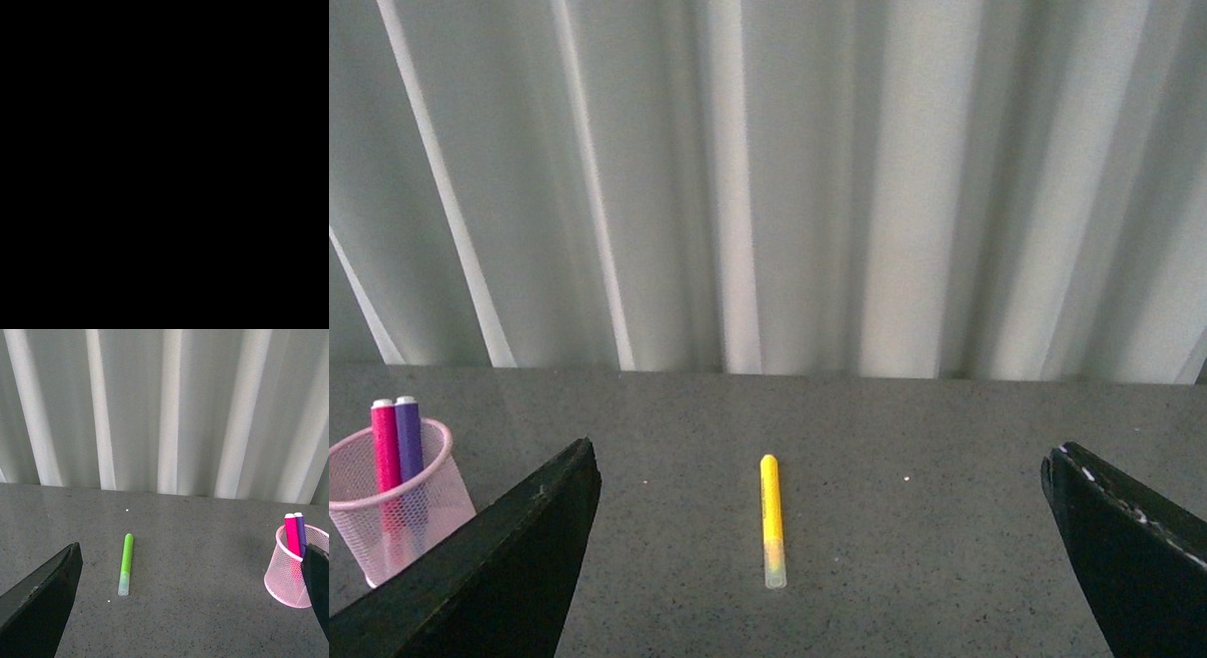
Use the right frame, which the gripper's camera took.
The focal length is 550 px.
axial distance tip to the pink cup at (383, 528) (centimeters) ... 17.6
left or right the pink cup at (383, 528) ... left
